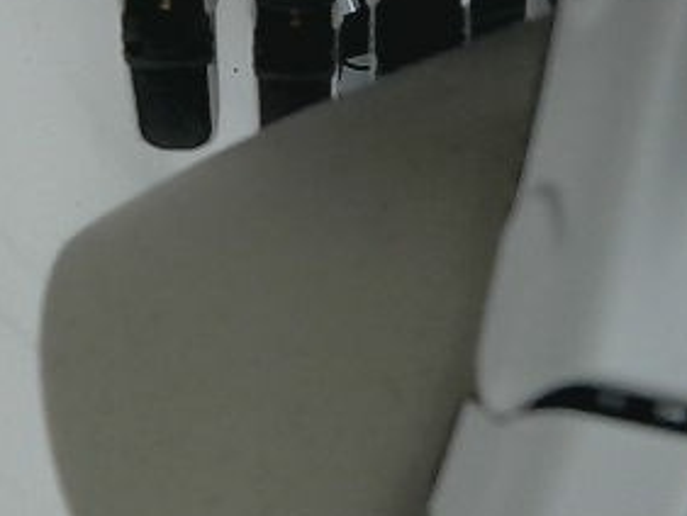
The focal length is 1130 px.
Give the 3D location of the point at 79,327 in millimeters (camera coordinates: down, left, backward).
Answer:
(7, 28, -119)

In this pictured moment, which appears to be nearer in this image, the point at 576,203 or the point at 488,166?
the point at 576,203

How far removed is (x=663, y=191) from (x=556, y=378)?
1.5 cm

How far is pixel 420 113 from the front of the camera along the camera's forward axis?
0.111 meters

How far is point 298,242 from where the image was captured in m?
0.111

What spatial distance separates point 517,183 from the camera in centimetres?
10.4

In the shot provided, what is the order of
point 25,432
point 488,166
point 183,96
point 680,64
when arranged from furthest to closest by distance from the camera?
point 25,432 → point 183,96 → point 488,166 → point 680,64

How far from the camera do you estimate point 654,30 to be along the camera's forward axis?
0.247ft

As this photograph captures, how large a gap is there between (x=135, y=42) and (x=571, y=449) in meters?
0.129

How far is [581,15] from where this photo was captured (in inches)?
3.12

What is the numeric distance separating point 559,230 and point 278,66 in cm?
12.4

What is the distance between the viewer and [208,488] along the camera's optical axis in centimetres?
11.4

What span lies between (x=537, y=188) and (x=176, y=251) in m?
0.046

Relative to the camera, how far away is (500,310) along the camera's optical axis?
0.086 m

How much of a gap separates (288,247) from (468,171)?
0.75 inches

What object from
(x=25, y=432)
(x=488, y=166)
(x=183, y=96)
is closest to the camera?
(x=488, y=166)

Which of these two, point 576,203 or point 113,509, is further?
point 113,509

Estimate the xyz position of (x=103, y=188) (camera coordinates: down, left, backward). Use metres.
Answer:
(-0.029, 0.101, -0.468)

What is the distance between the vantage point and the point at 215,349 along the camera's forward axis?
11.2 cm

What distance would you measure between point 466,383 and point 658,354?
28mm

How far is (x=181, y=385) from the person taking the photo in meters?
0.114

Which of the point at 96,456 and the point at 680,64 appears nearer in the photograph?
the point at 680,64

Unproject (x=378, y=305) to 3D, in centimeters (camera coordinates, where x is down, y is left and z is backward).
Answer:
(0.4, -0.3, -10.7)
